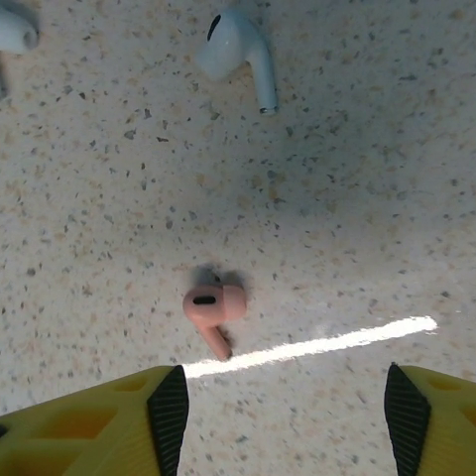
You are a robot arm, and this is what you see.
**Question:** How much should the hand move in the plane perpendicular to the gripper's axis to point right at the white earbud located at (235, 42) in mm? Digits only. Use signs: + is right and down.
**Answer:** [-15, -75]

**Question:** How far is the salmon-pink earbud located at (211, 306) from the end of the gripper fingers in mm? Digits only.
**Answer:** 52

**Question:** From the fingertips, how far forward (along the gripper axis) is the white earbud located at (235, 42) in mm? Digits only.
**Answer:** 61

